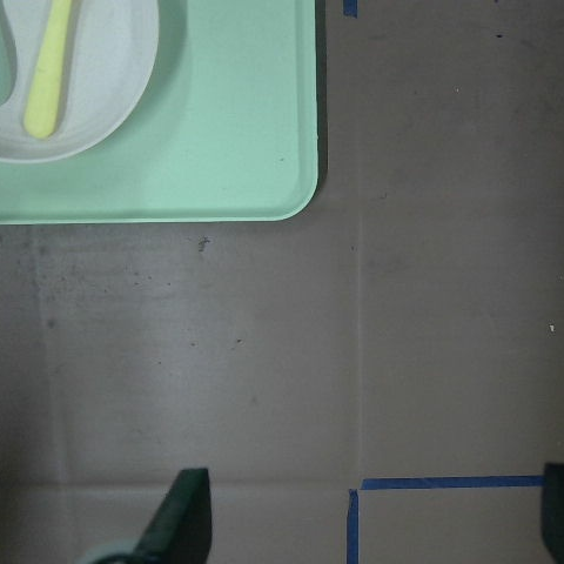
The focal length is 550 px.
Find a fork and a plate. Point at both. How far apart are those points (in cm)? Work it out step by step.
Fork: pixel (49, 72), depth ≈ 38.8 cm
Plate: pixel (96, 95), depth ≈ 39.8 cm
Gap across the image ≈ 3.2 cm
Depth gap = 39.8 - 38.8 = 1.0 cm
Distance = √(gap across the image² + depth gap²) = √(3.2² + 1.0²) = 3.4 cm
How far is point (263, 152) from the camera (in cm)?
40.9
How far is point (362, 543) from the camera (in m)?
0.477
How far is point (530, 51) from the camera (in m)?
0.399
